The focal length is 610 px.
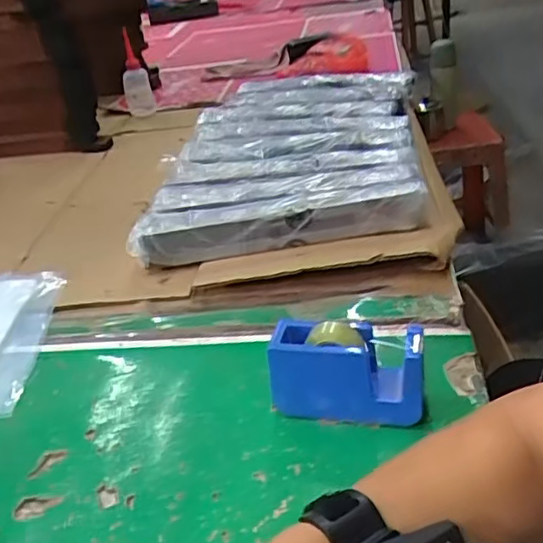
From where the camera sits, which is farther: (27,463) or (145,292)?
(145,292)

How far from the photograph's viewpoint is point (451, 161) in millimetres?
1694

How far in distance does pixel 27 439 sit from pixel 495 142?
1.49 meters

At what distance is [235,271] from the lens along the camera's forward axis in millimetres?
738

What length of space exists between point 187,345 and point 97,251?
33.6 cm

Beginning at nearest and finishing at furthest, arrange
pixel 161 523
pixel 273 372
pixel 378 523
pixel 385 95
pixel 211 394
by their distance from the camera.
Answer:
1. pixel 378 523
2. pixel 161 523
3. pixel 273 372
4. pixel 211 394
5. pixel 385 95

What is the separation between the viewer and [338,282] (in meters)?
0.72

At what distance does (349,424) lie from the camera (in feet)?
1.76

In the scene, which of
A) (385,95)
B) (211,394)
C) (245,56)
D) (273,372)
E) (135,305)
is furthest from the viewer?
(245,56)

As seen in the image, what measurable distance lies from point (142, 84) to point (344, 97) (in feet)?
1.47

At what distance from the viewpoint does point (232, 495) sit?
0.48m

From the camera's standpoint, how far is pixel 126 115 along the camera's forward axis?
4.494 ft

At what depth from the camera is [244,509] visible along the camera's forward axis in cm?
47.2

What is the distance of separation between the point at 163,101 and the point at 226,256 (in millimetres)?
785

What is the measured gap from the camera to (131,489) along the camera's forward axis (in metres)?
0.51

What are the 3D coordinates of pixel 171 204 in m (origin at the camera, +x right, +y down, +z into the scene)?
(-0.137, -0.092, 0.847)

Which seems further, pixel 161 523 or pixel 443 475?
pixel 161 523

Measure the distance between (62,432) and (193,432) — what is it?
125 mm

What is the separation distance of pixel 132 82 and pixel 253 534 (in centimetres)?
108.8

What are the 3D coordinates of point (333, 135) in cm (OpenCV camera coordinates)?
(10.2, -22.3, 100.2)

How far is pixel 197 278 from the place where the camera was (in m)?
0.74

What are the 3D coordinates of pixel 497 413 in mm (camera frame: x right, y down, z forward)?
(145, 91, 390)

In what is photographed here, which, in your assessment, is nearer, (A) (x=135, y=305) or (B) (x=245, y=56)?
(A) (x=135, y=305)
